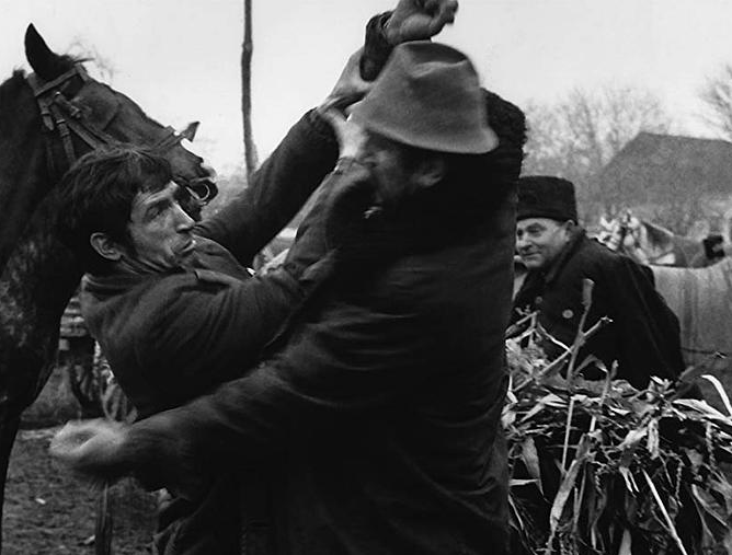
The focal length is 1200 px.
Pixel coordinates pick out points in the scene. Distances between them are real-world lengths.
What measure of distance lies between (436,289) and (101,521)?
347 cm

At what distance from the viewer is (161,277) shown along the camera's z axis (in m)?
2.28

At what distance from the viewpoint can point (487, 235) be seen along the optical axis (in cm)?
220

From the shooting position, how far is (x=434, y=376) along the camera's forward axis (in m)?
2.13

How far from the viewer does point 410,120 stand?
2.07 metres

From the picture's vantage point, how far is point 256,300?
6.98 feet

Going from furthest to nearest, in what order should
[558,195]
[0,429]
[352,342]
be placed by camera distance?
[558,195], [0,429], [352,342]

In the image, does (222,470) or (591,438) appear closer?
(222,470)

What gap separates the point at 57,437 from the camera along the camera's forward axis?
2.18 m

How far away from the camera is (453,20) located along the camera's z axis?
8.10ft

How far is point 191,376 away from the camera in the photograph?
6.97 feet

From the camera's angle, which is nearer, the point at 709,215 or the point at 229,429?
the point at 229,429

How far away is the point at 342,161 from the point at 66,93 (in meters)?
2.31

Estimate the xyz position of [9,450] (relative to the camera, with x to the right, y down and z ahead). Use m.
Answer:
(-1.43, 0.69, 4.72)

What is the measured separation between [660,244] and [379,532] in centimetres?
1404

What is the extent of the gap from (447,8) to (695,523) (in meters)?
1.93

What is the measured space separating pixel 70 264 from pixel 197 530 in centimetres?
259

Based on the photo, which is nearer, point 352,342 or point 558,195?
point 352,342

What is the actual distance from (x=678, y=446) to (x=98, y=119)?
7.33 feet

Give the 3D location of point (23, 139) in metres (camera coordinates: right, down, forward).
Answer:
(-1.17, -0.47, 4.05)

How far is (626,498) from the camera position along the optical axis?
355cm

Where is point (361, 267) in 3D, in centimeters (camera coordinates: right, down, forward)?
(-1, -2, 211)

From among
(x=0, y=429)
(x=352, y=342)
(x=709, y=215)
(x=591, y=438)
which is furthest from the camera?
(x=709, y=215)
